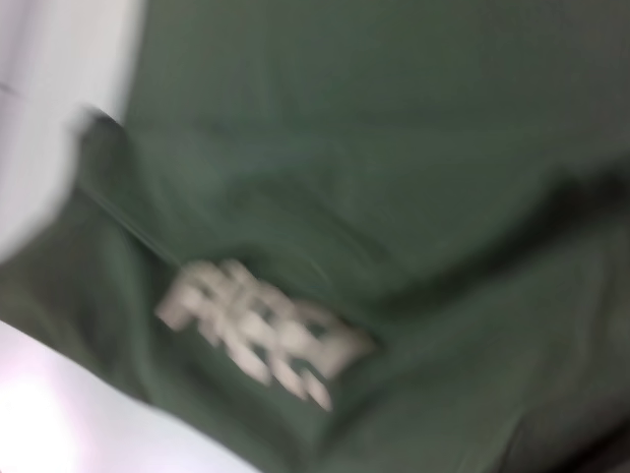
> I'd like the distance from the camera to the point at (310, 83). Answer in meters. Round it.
0.41 m
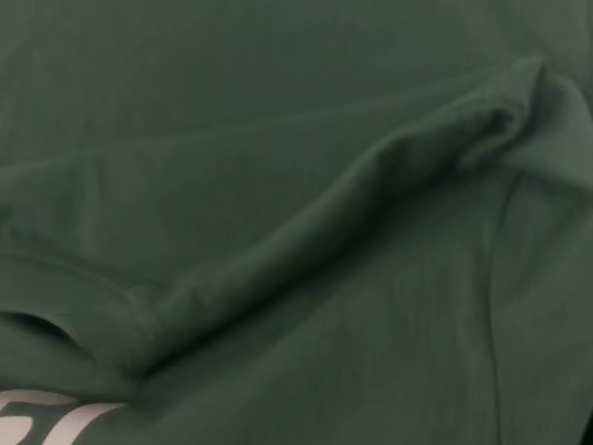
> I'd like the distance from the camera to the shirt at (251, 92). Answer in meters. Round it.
0.33 m
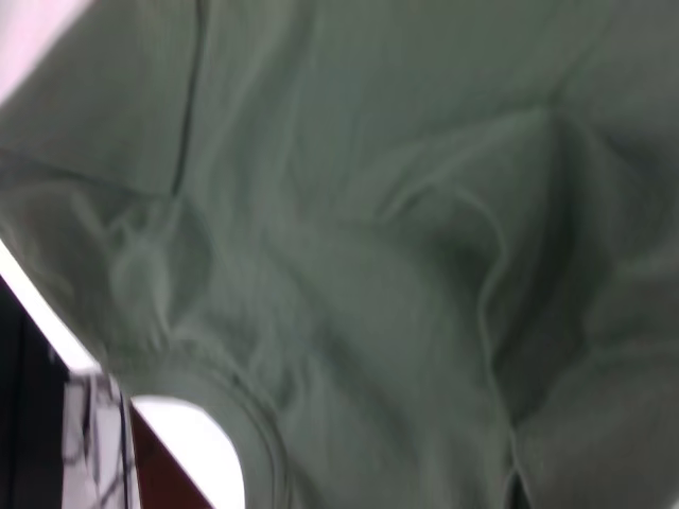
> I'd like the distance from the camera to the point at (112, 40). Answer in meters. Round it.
0.50 m
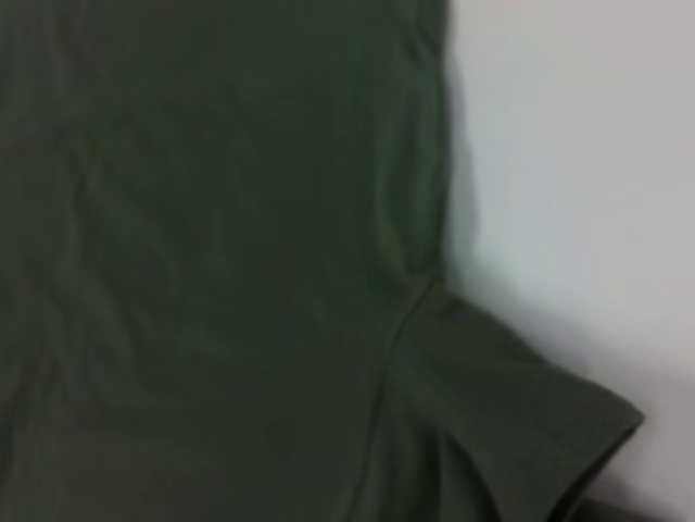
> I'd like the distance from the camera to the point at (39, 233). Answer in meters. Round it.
0.44 m
